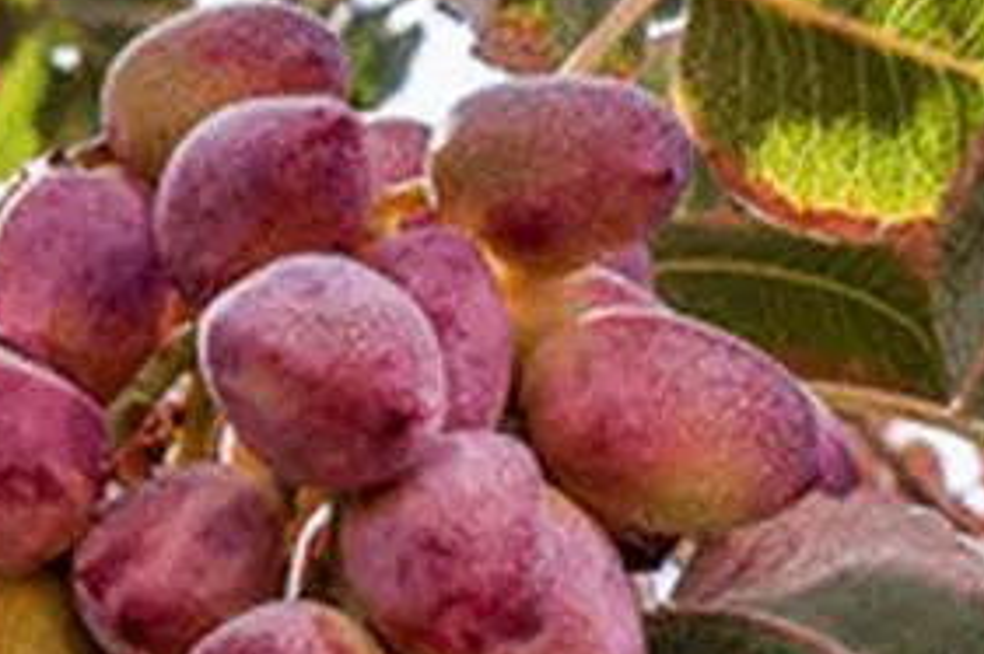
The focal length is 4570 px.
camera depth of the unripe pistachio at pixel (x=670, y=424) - 31.2 centimeters
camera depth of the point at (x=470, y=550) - 30.0 centimeters
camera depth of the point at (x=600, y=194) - 32.2 centimeters
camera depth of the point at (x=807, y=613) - 32.2 centimeters
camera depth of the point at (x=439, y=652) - 30.1 centimeters
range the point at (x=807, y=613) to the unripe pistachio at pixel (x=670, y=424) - 1.9 centimeters
